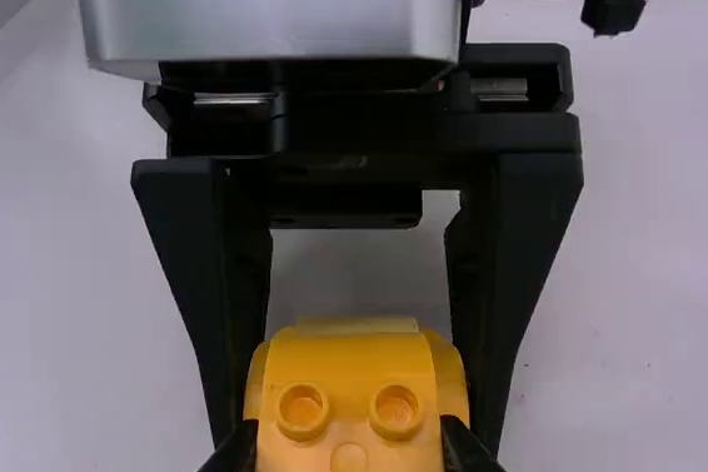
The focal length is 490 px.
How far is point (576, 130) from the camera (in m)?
0.102
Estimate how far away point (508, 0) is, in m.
0.304
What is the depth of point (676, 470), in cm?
13.4
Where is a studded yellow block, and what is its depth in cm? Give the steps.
Location: (348, 395)
Edge pixels: (258, 439), (439, 438)
Apparent span = sqrt((439 - 258)^2 + (439 - 438)^2) = 181 px
Actual span ≈ 3.2 cm
Depth = focal length * actual span / apparent span = 490 * 3.2 / 181 = 8.7 cm
